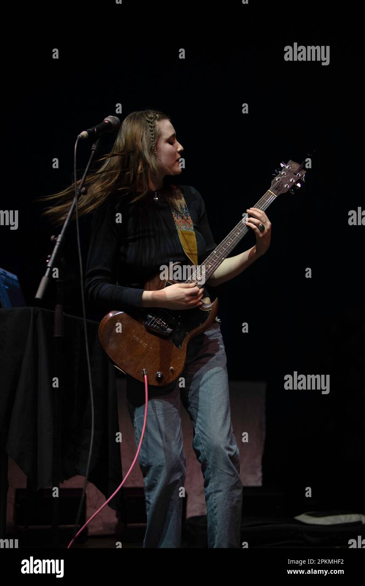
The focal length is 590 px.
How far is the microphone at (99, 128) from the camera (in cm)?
228.3
